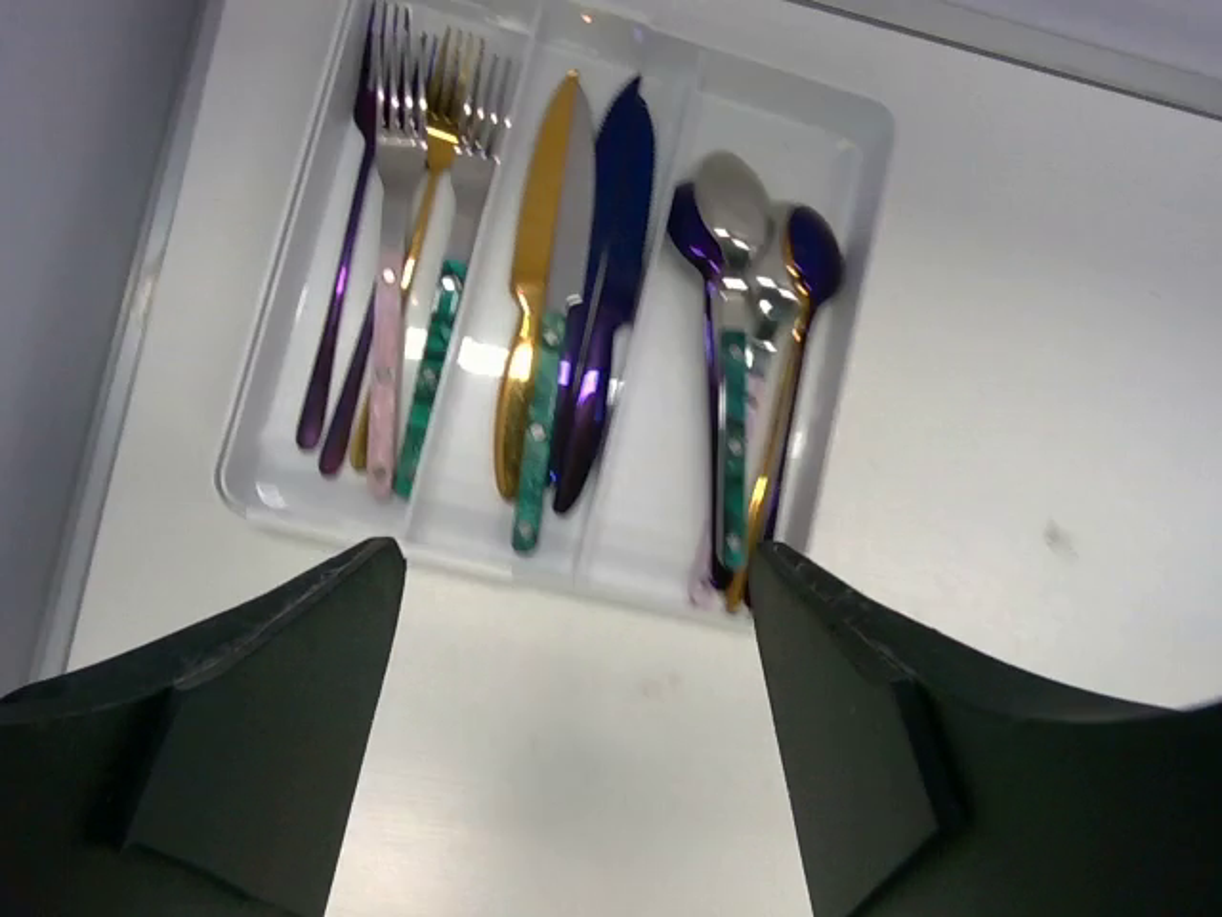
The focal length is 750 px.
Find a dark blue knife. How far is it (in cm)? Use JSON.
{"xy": [604, 310], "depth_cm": 35.8}
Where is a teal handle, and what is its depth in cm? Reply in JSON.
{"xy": [451, 281], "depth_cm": 35.2}
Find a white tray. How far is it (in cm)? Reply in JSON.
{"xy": [816, 142], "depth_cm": 38.8}
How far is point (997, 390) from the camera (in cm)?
39.8
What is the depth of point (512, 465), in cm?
35.8
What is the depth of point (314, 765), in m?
0.107
